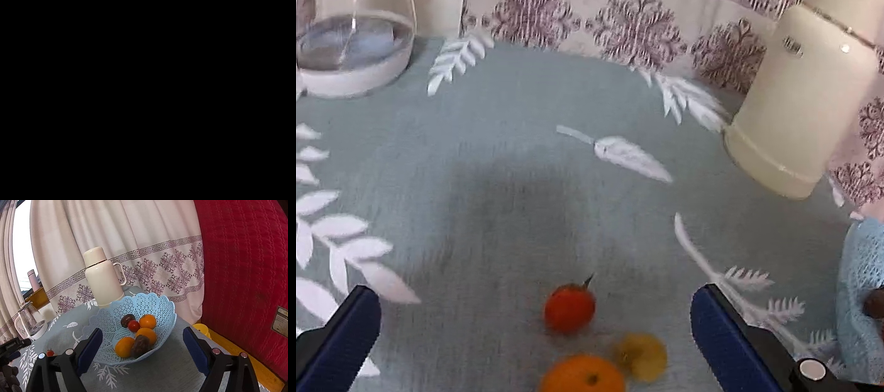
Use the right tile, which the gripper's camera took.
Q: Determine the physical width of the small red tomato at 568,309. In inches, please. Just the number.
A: 1.2
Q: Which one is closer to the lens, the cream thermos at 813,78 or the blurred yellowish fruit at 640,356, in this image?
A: blurred yellowish fruit
